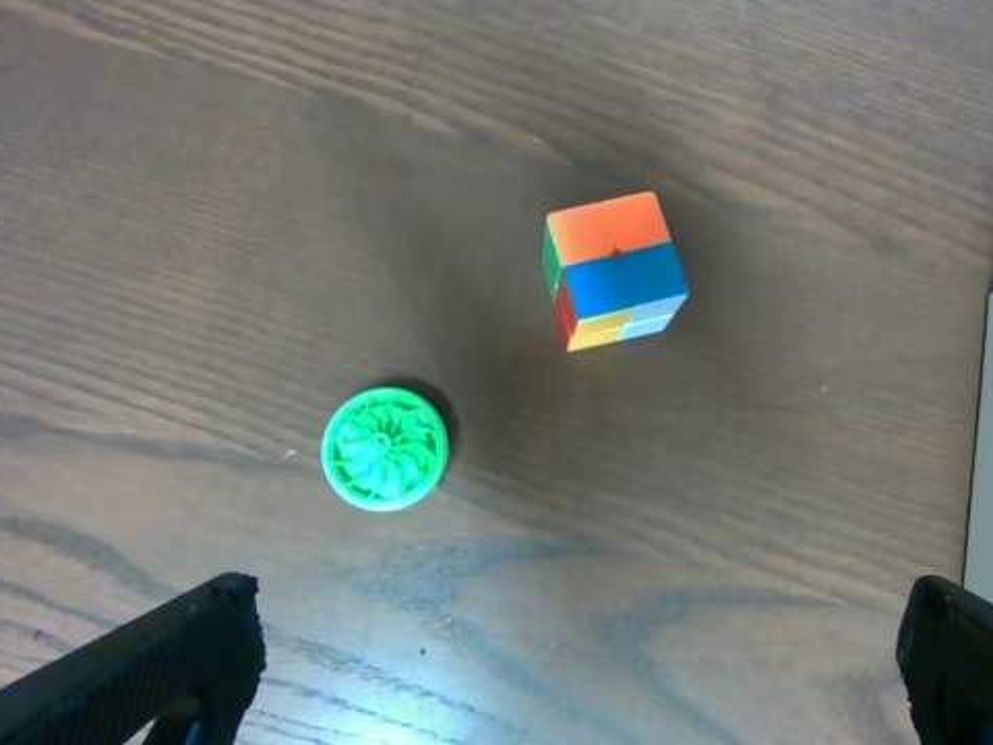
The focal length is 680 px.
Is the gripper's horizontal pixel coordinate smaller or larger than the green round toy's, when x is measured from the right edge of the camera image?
smaller
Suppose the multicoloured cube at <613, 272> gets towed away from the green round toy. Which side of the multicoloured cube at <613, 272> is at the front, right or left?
right
